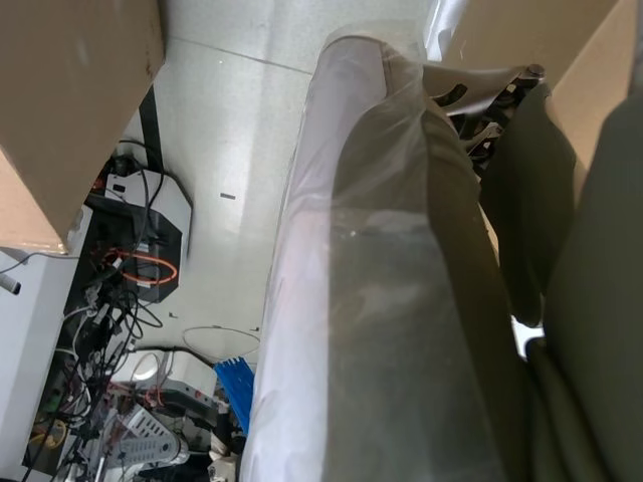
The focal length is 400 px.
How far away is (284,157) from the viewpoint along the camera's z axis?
951mm

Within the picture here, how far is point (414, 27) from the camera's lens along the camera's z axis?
2.193ft

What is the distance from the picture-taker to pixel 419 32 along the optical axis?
2.186 ft
